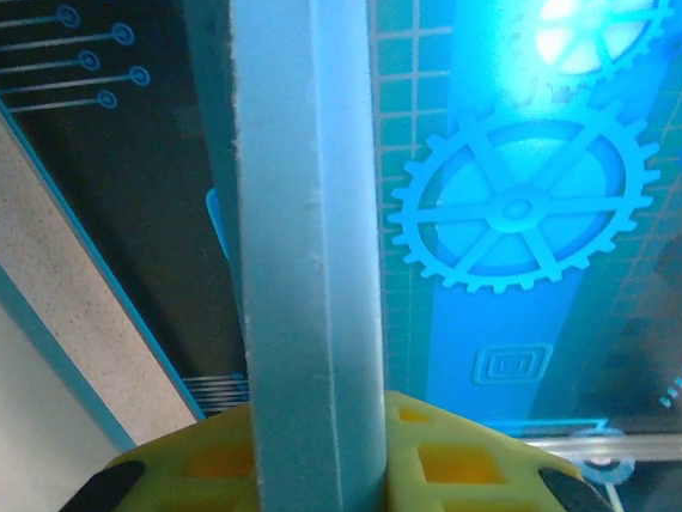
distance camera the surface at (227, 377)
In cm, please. 78.0 cm
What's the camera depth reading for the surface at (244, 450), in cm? 6.9 cm
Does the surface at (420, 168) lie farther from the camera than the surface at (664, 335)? No
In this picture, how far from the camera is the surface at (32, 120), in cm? 43.7 cm
